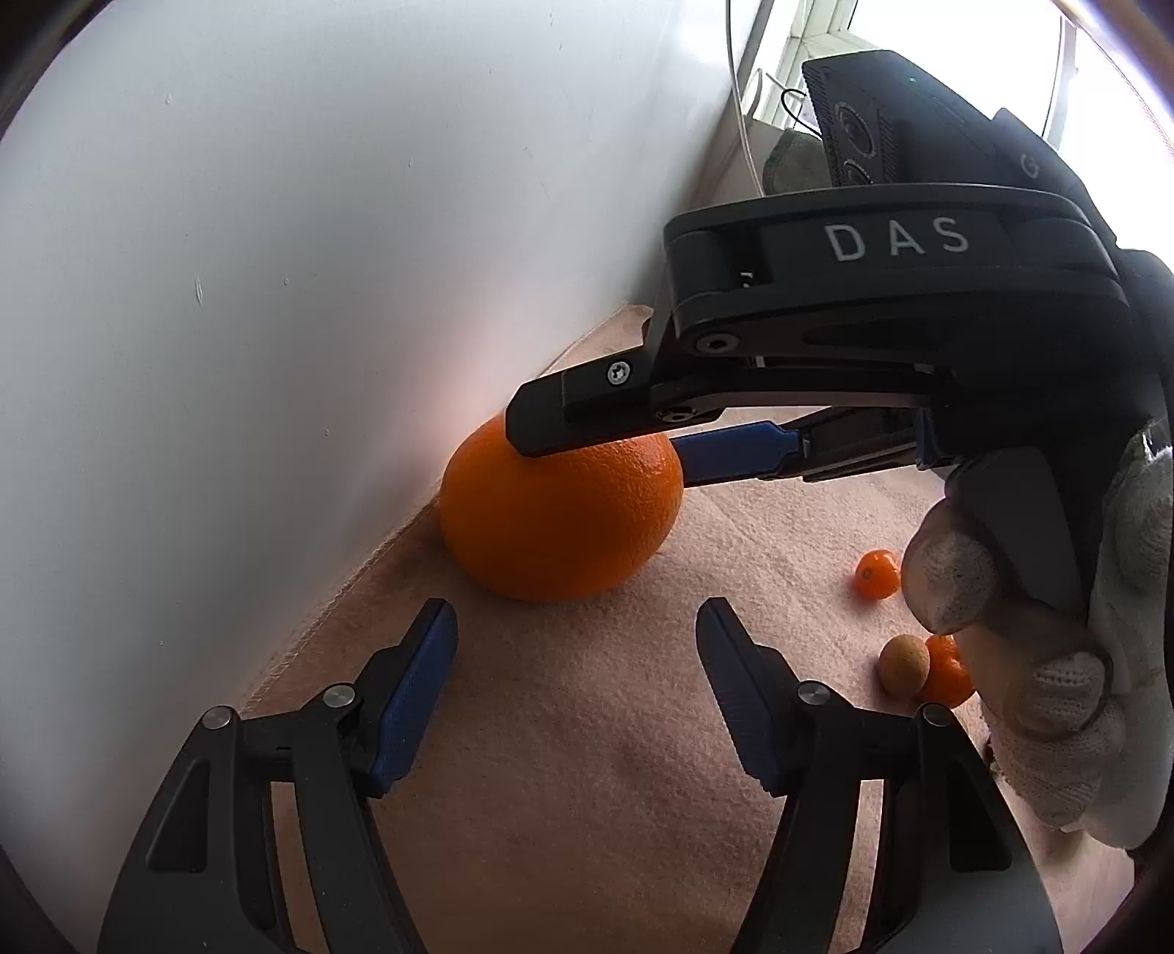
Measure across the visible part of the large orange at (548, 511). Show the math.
Actual size ~ 6.4 cm
Opposite edges: (438, 498), (671, 526)
Size in pixels = sqrt((671 - 438)**2 + (526 - 498)**2) = 235 px
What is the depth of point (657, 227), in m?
0.281
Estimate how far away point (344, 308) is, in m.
0.075
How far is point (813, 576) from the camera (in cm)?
16.9
